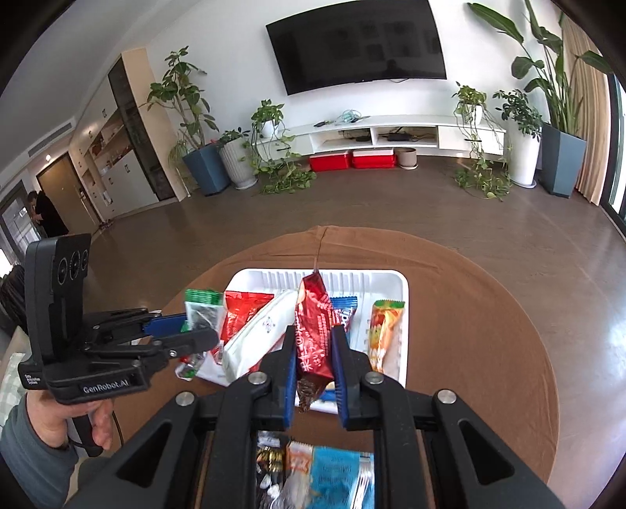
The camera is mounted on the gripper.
[INFO] point (239, 373) distance to camera: 26.0 centimeters
[INFO] point (282, 416) to point (433, 374) dist: 23.3 centimeters
[INFO] point (359, 199) depth beyond point (433, 374): 127.5 centimeters
[INFO] point (448, 424)–point (493, 194) distance: 169.3 centimeters
